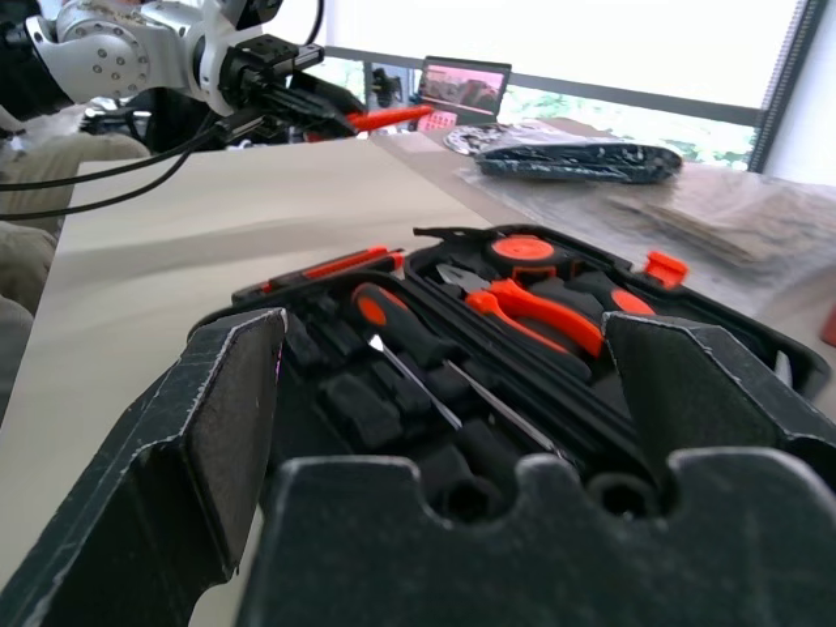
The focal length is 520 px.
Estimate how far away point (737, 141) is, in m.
0.902
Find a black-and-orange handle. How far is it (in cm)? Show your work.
Position in the image: (379, 306)
Endpoints: (385, 341), (411, 311)
Size in the image = sqrt((411 - 385)^2 + (341 - 311)^2) = 40 px
Actual size ≈ 2.5 cm
Distance = focal length * actual size / size in the image = 520 * 2.5 / 40 = 32.5 cm
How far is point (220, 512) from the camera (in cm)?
6.4
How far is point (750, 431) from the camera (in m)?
0.062
